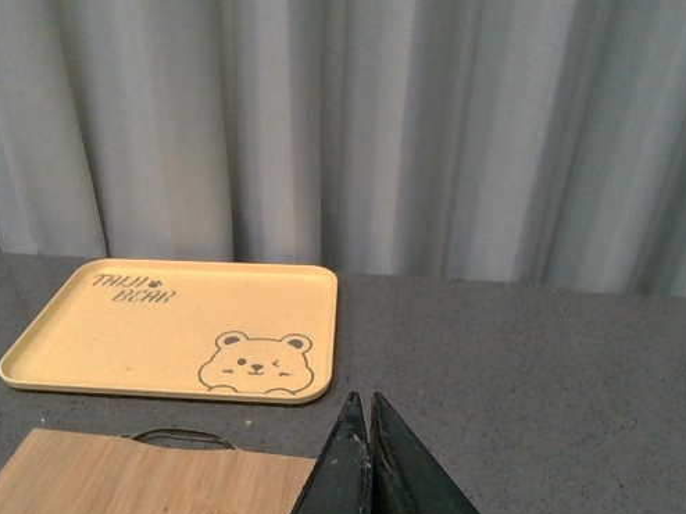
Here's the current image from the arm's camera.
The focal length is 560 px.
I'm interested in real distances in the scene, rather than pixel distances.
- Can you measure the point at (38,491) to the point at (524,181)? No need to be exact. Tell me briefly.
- Around 55cm.
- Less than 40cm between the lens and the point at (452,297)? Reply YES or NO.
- NO.
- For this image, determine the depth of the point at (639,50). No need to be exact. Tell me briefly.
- It's roughly 58cm from the lens.
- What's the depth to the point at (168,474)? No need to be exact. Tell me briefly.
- Somewhere near 38cm.
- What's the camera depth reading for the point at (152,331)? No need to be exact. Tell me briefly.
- About 57cm from the camera.
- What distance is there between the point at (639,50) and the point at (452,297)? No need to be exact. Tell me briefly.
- About 31cm apart.
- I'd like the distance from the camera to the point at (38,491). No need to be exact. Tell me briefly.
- Roughly 37cm from the viewpoint.
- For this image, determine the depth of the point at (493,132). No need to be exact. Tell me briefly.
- About 62cm.
